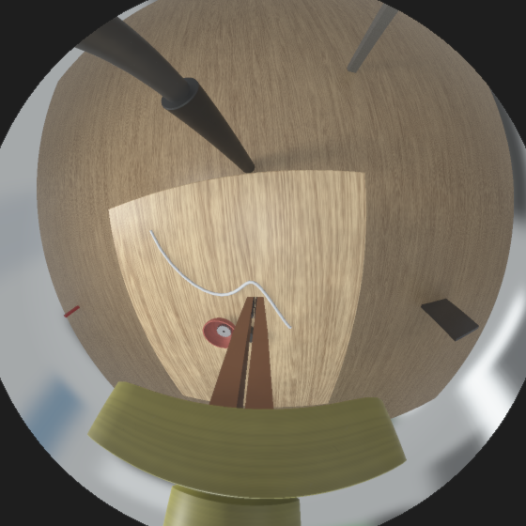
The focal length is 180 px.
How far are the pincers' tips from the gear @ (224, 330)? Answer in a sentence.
The gap from the gripper tips to the gear @ (224, 330) is around 26.5 cm.
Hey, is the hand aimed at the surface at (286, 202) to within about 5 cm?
No
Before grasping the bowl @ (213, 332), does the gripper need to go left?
Yes
